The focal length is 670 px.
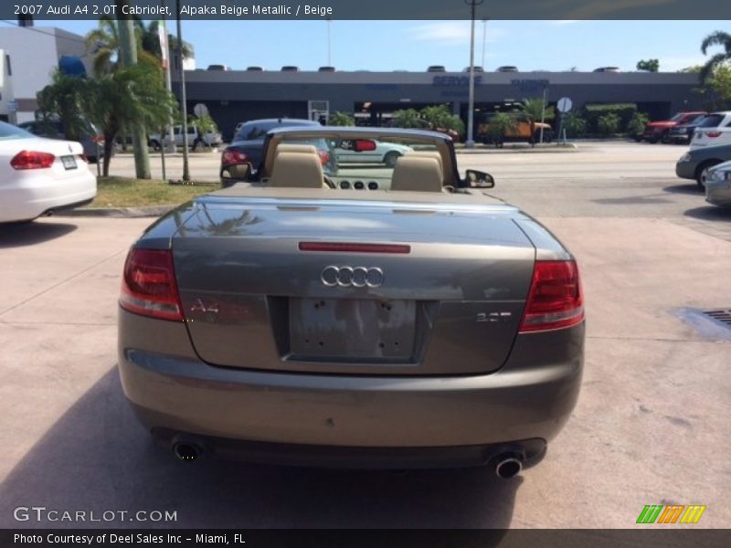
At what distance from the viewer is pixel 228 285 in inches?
103

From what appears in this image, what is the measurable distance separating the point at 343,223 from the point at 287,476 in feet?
4.35

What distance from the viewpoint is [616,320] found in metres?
5.86

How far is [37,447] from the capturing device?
351 centimetres

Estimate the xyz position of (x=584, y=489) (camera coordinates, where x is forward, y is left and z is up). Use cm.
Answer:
(324, -105, -104)

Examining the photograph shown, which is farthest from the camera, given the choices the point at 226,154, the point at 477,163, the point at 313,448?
the point at 477,163

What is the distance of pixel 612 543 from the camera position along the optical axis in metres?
2.83

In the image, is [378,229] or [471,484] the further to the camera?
[471,484]

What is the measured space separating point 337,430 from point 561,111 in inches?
1363

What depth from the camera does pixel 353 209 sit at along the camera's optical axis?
3.16 meters

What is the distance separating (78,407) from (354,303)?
2270 mm

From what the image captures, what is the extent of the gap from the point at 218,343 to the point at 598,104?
5787 centimetres

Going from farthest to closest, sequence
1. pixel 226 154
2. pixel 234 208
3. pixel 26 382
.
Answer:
pixel 226 154 → pixel 26 382 → pixel 234 208

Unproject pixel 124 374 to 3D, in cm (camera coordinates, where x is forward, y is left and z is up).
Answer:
(281, 101, -42)

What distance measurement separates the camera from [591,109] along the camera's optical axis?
53562 mm

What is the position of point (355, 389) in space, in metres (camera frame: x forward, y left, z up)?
(2.56, 0.04, -0.44)

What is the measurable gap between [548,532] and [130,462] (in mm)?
2039

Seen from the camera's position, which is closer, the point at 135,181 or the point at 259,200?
the point at 259,200

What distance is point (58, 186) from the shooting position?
27.9 ft

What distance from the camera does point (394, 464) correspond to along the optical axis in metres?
2.65

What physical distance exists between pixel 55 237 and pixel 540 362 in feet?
26.0

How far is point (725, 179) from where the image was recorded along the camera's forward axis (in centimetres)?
1092

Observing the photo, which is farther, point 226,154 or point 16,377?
point 226,154
